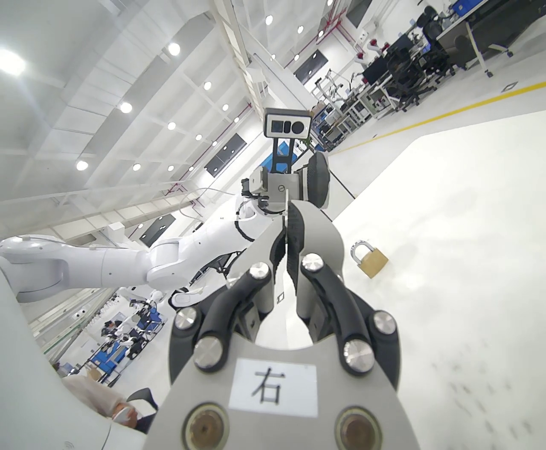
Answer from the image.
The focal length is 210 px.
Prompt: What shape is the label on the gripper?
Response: The label is rectangular.

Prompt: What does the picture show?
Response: A robot gripper is held near a white surface with a padlock on it, with another white robot arm and a large bright workspace with desks and chairs in the background.

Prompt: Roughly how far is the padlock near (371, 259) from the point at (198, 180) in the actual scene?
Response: 6.33 m

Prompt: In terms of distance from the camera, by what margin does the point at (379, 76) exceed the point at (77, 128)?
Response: 1.01 m

